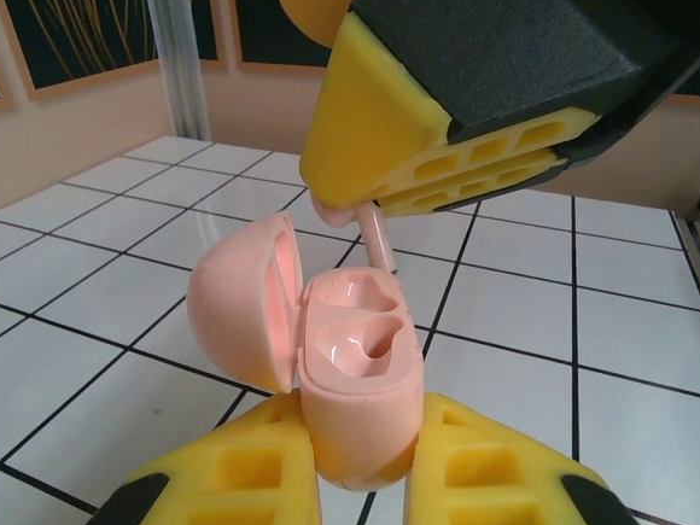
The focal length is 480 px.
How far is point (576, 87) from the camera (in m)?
0.085
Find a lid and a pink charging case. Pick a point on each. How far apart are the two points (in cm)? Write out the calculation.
Lid: pixel (245, 286), depth ~ 7.0 cm
Pink charging case: pixel (344, 331), depth ~ 8.6 cm
Difference in the image plane ~ 1.7 cm
Depth difference = 8.6 - 7.0 = 1.6 cm
Straight-line distance = sqrt(difference in the image plane**2 + depth difference**2) = sqrt(1.7**2 + 1.6**2) = 2.3 cm
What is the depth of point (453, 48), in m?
0.090
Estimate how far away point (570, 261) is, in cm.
44.0
